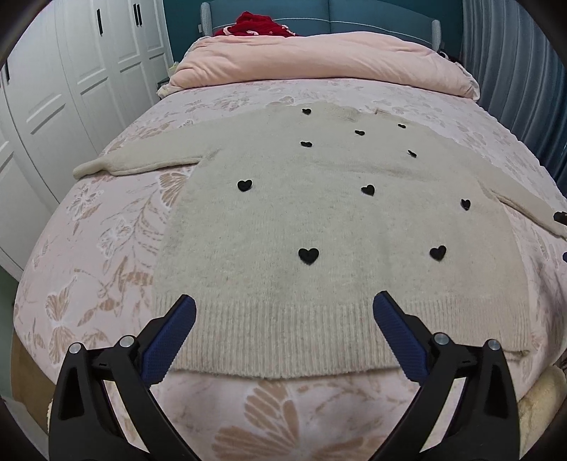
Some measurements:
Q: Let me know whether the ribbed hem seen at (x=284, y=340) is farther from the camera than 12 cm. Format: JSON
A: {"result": true}
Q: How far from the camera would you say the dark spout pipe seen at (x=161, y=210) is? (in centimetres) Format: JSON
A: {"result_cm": null}
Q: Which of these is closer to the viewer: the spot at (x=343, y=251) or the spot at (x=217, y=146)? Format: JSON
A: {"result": "spot at (x=343, y=251)"}
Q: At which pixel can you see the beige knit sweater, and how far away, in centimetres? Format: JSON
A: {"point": [319, 227], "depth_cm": 22.9}
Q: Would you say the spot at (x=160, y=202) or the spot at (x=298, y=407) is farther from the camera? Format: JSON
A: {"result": "spot at (x=160, y=202)"}
